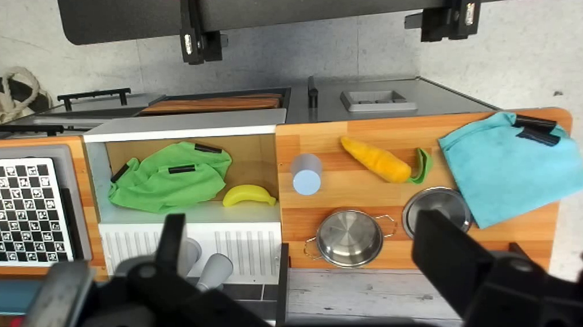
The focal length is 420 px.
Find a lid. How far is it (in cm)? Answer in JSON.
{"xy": [428, 201], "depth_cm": 63.6}
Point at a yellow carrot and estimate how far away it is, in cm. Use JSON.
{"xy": [377, 161], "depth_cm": 59.4}
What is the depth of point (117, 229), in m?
0.768
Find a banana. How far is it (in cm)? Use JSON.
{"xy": [248, 194], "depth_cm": 78.0}
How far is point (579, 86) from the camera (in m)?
1.060
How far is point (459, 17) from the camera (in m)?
0.371
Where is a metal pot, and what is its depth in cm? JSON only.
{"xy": [349, 237], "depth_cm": 67.9}
